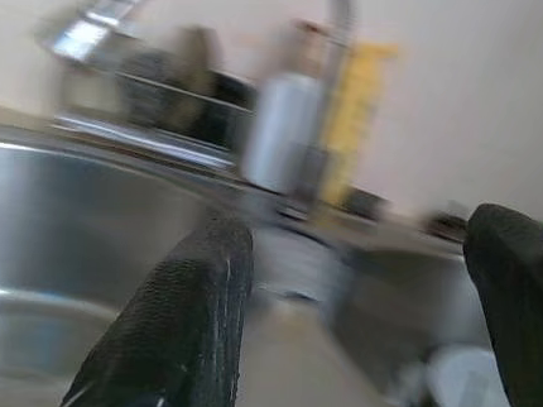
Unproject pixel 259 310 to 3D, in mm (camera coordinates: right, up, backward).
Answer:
(-7, -69, -336)

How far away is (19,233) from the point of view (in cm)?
52.7

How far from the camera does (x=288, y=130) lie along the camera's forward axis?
56.8 cm

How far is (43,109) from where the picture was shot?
631 mm

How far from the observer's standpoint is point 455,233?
606 mm

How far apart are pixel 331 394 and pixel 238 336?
0.653ft

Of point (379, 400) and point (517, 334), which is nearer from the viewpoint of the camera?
point (517, 334)

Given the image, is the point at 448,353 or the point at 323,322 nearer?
the point at 323,322

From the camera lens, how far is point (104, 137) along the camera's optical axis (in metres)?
0.566

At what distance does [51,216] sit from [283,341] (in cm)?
33.4

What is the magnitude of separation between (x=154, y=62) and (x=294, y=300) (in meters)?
0.323

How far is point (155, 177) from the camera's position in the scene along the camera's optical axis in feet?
1.807

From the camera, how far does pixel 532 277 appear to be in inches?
2.77

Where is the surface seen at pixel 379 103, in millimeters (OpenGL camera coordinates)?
(133, 123, -619)

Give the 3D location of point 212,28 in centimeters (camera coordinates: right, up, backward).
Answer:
(-6.8, 20.4, -60.2)

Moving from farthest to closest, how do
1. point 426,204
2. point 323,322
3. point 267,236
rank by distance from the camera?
point 426,204
point 267,236
point 323,322

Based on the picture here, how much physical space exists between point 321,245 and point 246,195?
0.423 feet

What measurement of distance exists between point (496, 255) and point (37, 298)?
1.752ft

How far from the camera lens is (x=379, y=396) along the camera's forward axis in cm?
27.0

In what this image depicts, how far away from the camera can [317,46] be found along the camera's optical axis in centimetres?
56.4

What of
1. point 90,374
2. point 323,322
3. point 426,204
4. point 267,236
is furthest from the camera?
point 426,204

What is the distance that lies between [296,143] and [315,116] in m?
0.066

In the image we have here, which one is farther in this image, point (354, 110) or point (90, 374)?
point (354, 110)
